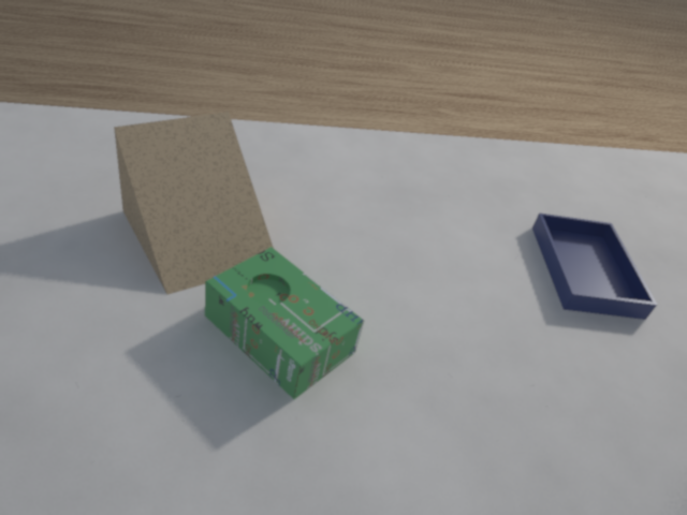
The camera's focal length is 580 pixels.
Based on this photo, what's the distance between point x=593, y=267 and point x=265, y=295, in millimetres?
215

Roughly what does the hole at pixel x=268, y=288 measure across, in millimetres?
21

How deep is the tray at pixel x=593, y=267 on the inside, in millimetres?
11

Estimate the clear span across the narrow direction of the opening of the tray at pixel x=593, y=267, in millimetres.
48

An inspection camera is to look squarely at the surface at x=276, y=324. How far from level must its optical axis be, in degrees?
90

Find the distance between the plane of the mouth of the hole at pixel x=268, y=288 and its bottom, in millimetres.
4

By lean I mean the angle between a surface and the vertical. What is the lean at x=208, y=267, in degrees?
53

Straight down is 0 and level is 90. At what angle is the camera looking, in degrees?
49

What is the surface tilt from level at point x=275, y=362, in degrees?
90

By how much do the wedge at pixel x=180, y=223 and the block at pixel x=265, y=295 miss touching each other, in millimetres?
10

